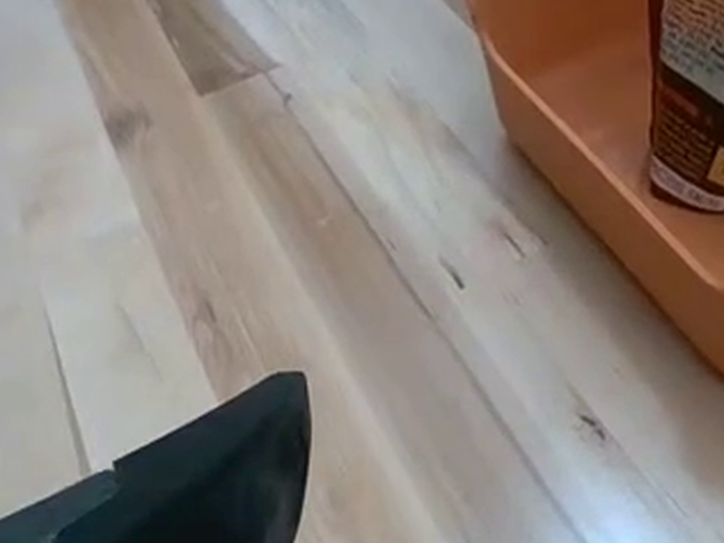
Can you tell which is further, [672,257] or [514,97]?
[514,97]

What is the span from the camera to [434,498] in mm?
221

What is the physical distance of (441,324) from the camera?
25.8cm

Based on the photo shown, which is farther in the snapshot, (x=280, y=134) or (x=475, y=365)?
(x=280, y=134)

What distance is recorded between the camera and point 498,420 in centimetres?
23.1

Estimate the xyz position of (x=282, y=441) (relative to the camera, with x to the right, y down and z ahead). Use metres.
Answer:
(-0.009, 0.021, 0.095)

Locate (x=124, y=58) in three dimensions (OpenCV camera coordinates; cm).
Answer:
(-11.2, -10.3, 38.4)

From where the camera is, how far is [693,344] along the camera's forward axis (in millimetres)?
234

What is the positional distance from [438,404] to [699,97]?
13.5 centimetres

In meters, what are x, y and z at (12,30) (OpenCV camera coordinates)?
(-0.175, -0.122, 0.413)

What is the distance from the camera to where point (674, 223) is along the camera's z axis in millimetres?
263

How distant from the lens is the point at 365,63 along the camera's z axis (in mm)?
353

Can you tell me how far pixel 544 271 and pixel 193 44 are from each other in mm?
219

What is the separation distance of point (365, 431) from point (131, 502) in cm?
17.2

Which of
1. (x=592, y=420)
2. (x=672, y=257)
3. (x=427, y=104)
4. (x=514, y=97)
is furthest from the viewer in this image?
(x=427, y=104)

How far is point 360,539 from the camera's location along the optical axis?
218 mm

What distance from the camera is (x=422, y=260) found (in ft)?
0.906

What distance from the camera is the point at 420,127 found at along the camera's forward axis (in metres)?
0.320

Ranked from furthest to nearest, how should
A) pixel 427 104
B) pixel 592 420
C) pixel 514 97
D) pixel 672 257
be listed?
pixel 427 104
pixel 514 97
pixel 592 420
pixel 672 257

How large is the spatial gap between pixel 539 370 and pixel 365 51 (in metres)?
0.189

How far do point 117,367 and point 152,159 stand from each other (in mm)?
103

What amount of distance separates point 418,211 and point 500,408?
91mm

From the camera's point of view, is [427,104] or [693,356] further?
[427,104]
